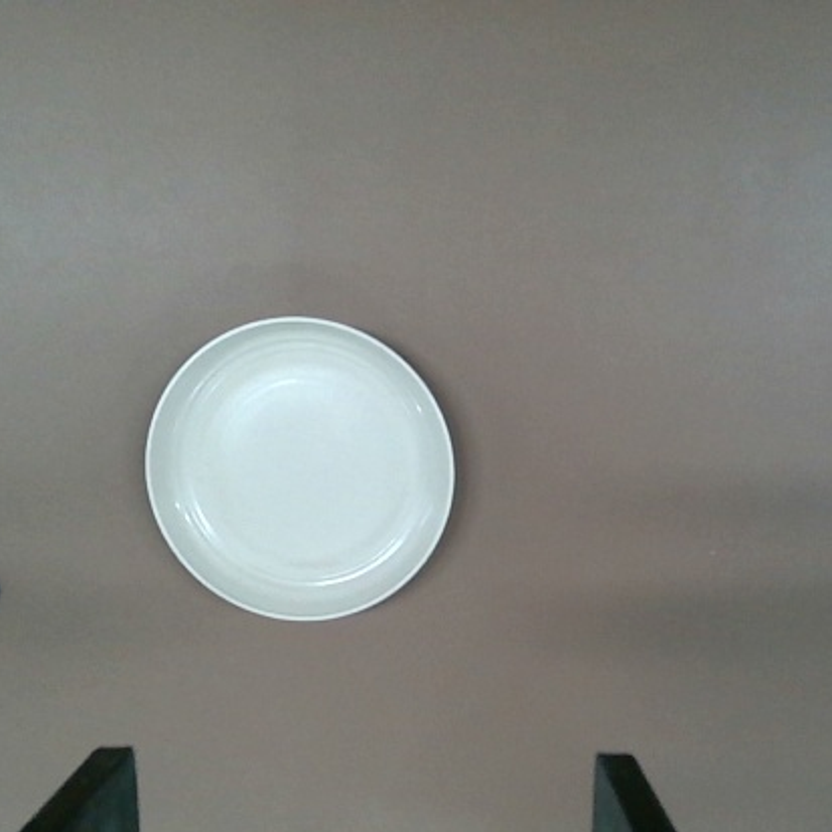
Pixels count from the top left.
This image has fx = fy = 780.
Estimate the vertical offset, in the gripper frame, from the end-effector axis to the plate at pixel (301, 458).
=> Up by 37 mm
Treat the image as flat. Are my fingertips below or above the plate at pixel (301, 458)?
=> Below
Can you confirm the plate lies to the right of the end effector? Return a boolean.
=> False
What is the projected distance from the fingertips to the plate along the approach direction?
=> About 365 mm
